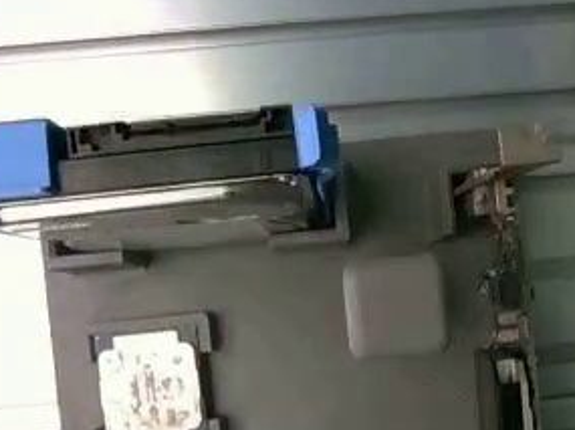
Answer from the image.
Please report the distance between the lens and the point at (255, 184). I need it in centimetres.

Approx. 22.3 cm

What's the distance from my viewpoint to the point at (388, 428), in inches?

Approx. 13.8 in

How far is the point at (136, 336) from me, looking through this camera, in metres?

Approx. 0.352 m

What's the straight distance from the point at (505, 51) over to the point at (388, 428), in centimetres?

Approx. 18.3 cm

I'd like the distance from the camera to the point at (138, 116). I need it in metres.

Approx. 0.383 m

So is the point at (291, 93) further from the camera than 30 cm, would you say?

Yes

